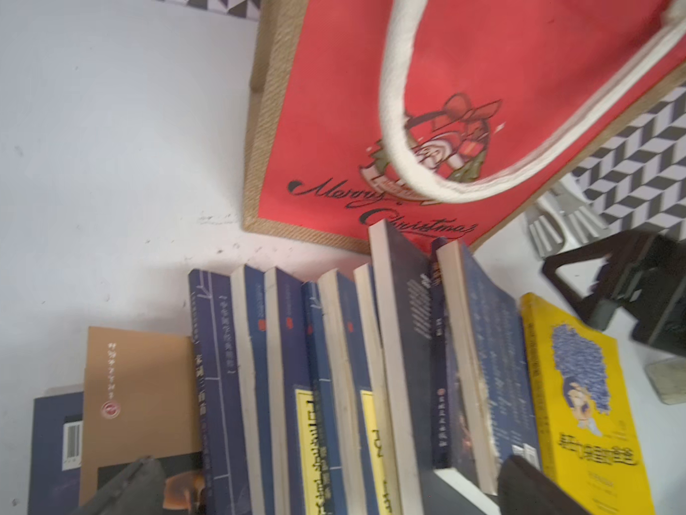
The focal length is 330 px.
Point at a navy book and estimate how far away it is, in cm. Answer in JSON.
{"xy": [211, 299], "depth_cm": 21.9}
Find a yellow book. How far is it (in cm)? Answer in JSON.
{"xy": [593, 462], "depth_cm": 29.5}
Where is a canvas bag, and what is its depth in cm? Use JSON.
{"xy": [510, 64], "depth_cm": 18.4}
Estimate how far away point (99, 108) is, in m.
0.328
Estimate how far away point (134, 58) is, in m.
0.369
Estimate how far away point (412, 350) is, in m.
0.222
